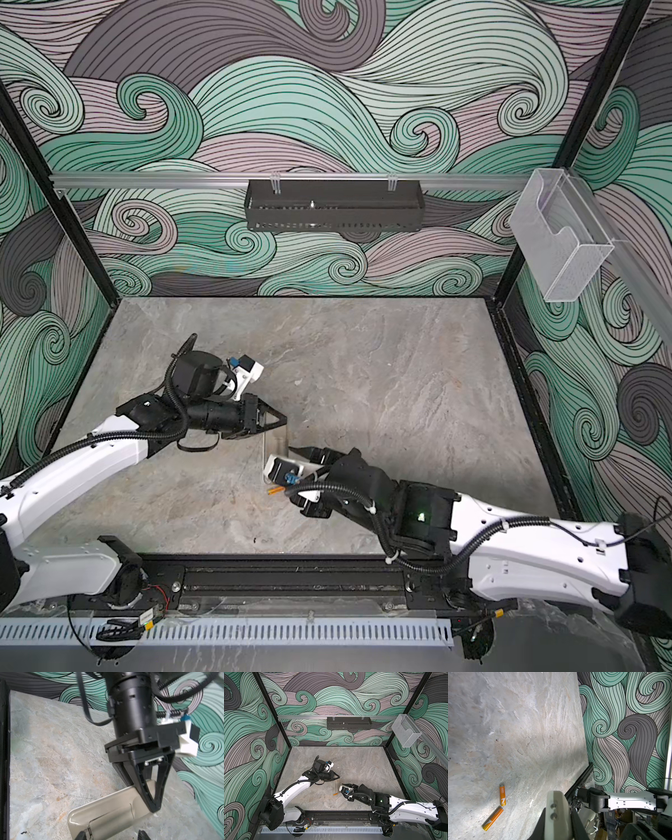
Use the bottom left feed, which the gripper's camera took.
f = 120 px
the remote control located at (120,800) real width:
0.046 m
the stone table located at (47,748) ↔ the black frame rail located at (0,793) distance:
0.167 m
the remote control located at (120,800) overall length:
0.094 m
